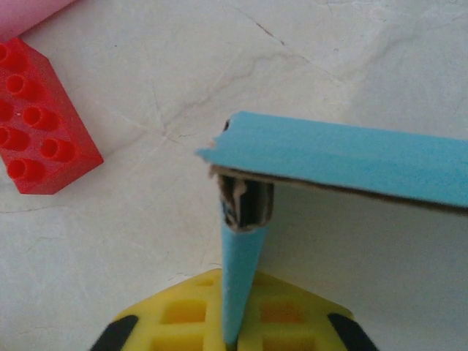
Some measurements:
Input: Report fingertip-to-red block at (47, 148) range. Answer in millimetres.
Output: 93 mm.
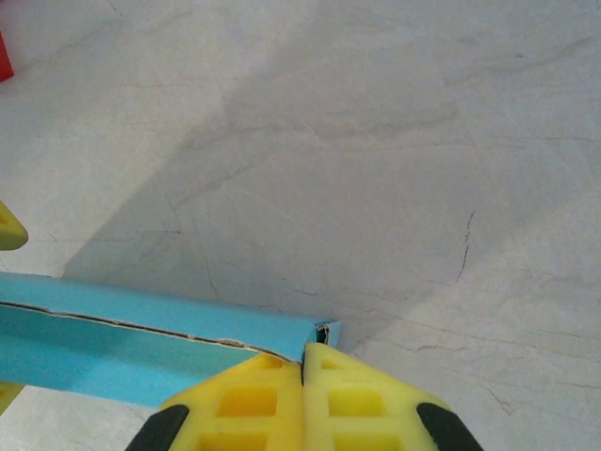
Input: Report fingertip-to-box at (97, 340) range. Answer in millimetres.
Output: 59 mm.
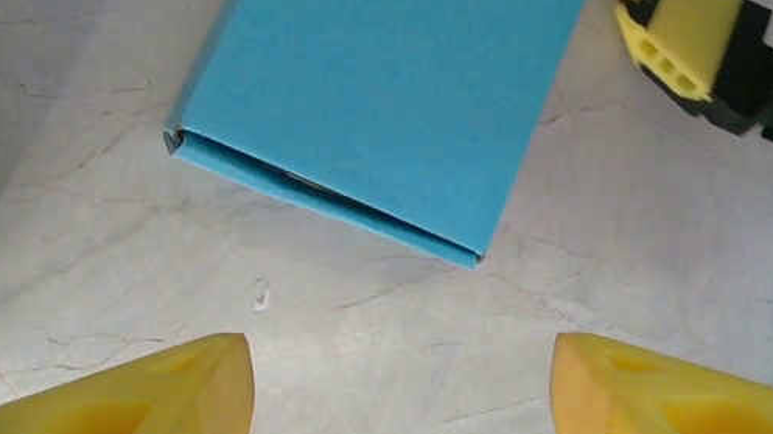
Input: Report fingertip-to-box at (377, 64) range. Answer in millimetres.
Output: 133 mm.
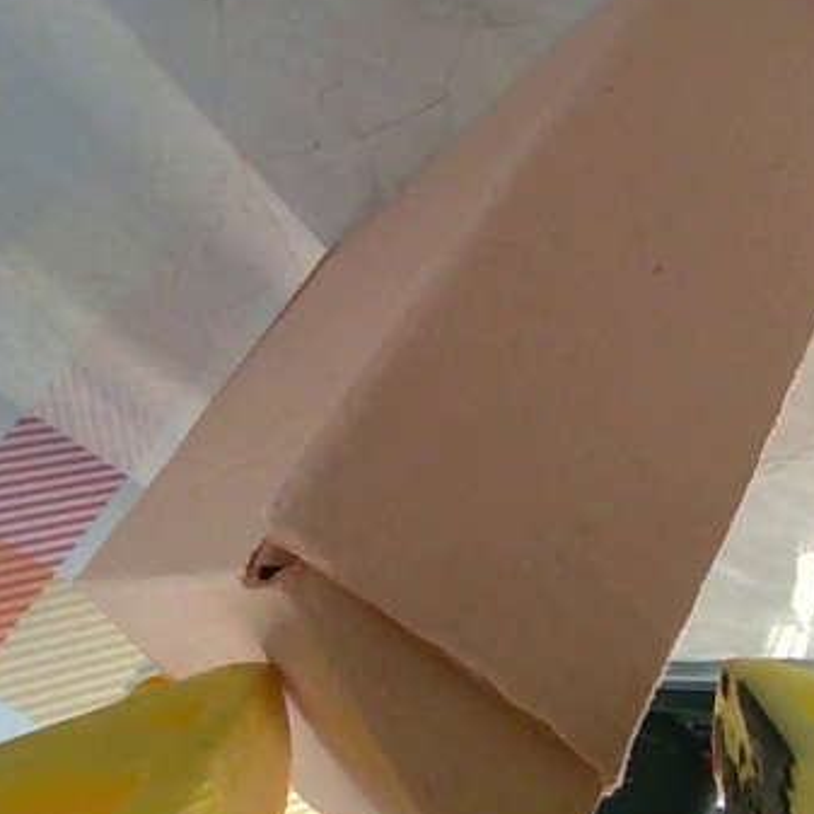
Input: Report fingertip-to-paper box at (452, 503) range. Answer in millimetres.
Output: 24 mm.
